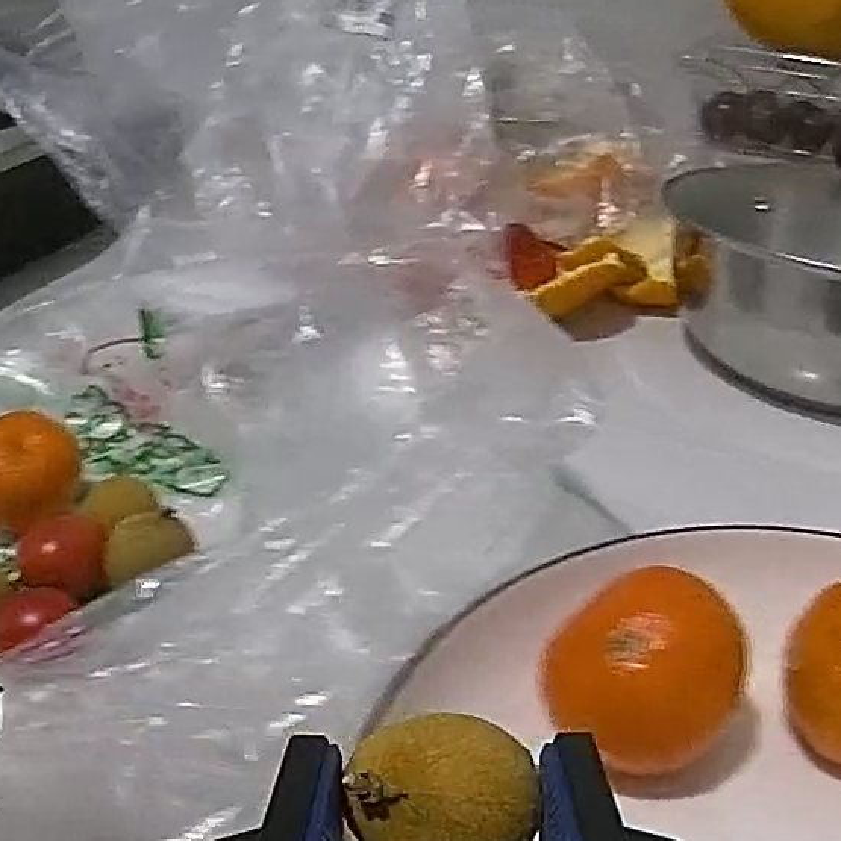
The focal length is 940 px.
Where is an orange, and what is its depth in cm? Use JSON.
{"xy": [641, 670], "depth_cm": 17.4}
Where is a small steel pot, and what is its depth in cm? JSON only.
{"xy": [834, 293], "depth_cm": 30.6}
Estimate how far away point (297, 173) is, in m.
0.372
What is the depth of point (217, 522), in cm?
28.8
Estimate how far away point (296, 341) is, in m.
0.248
